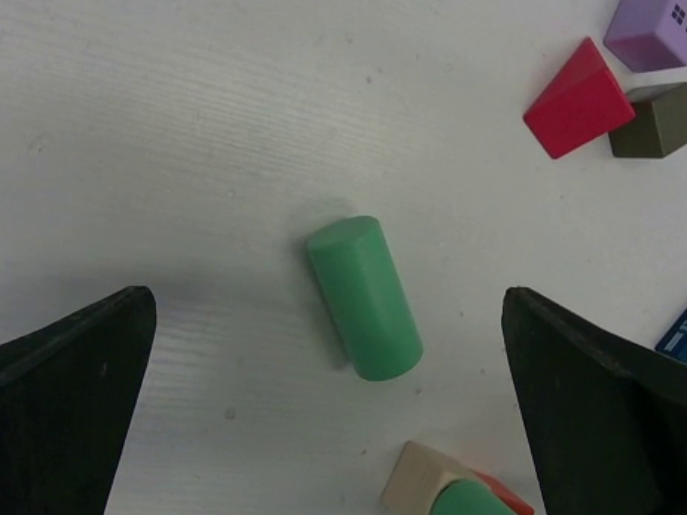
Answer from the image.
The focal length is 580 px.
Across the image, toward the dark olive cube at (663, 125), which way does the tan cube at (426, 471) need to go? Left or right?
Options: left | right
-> right
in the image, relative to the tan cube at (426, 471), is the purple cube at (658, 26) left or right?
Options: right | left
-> right
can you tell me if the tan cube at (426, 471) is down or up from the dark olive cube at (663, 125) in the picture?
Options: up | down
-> down
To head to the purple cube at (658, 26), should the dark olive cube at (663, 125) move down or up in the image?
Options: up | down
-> up
